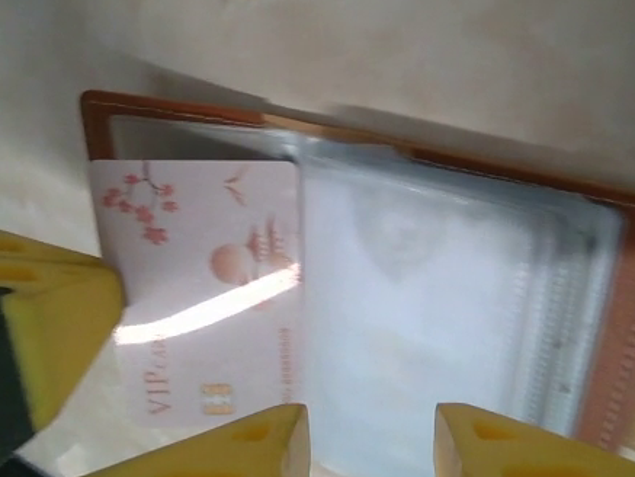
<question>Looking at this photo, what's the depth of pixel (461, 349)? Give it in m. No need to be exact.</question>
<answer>0.13m</answer>
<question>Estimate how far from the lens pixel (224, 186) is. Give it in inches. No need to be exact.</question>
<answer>6in</answer>
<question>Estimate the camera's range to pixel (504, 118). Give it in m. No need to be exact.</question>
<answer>0.12m</answer>
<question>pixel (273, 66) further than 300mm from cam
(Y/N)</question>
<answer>N</answer>
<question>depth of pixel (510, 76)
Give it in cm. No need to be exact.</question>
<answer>11cm</answer>
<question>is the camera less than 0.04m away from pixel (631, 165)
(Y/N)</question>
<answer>N</answer>
